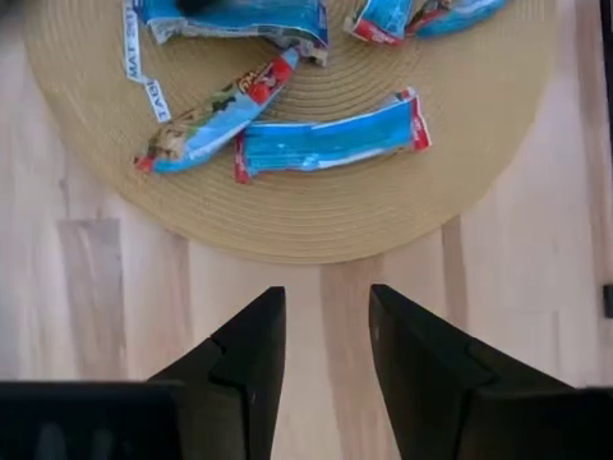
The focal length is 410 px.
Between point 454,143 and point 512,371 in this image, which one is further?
point 454,143

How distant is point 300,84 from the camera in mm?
287

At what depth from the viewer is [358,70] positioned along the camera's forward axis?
29.2cm

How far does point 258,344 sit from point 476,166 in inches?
10.82

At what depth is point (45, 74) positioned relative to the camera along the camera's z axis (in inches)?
10.33

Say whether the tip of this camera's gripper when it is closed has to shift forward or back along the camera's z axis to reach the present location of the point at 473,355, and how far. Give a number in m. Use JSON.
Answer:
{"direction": "back", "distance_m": 0.041}

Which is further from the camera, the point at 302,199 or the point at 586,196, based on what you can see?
the point at 586,196

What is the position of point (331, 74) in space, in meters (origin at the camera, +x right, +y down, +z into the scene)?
(0.017, -0.108, 0.290)

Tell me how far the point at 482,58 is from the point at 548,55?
5.5 centimetres

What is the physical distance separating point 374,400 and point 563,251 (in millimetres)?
179

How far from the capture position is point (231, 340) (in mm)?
73

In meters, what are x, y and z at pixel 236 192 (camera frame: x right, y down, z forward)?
(-0.047, -0.025, 0.277)

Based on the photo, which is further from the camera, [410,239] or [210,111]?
[410,239]

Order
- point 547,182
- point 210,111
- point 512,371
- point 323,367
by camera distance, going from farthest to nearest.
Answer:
point 547,182 > point 323,367 > point 210,111 > point 512,371

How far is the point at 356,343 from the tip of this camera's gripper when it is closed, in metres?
0.189

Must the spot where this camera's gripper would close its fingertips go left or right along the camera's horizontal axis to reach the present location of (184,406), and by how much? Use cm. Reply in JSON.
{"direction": "left", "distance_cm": 1.7}

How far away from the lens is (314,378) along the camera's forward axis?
282 mm

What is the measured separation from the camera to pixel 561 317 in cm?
31.0

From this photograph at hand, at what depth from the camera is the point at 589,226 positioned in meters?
0.317

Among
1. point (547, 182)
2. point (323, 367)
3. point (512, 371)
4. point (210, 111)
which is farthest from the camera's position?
point (547, 182)

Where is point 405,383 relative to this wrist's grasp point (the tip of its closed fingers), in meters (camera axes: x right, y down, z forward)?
(0.013, 0.010, -0.029)

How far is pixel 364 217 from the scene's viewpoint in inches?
11.39

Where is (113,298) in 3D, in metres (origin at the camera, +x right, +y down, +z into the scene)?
(-0.126, 0.045, 0.264)

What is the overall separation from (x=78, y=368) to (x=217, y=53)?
0.227m

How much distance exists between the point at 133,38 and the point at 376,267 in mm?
225

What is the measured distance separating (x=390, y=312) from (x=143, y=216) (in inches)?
8.74

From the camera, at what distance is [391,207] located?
29.3 cm
